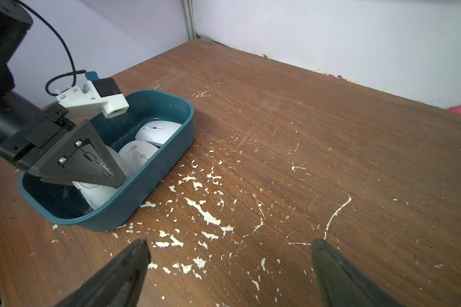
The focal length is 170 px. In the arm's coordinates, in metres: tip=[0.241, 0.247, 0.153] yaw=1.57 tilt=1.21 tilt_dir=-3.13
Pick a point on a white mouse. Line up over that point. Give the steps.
White mouse: pixel (157, 131)
Spot straight below the gripper: (231, 291)
Gap right in the image ≈ -0.135 m
Gap up in the image ≈ 0.224 m
Image right, in the arm's axes = (cos(yaw), sin(yaw)) = (cos(1.57), sin(1.57)) = (0.001, 1.000)
Image up, in the arm's axes = (-sin(yaw), cos(yaw)) = (-1.000, 0.001)
Move = gap right · image right + gap up · image up = -0.135 · (0.001, 1.000) + 0.224 · (-1.000, 0.001) = (-0.224, -0.135) m
Target = tip + move = (0.241, 0.247) + (-0.224, -0.135) = (0.017, 0.112) m
Distance to move = √((-0.224)² + (-0.135)²) = 0.262 m
Lined up before moving (within 0.02 m)? 0.262 ≥ 0.02, so no
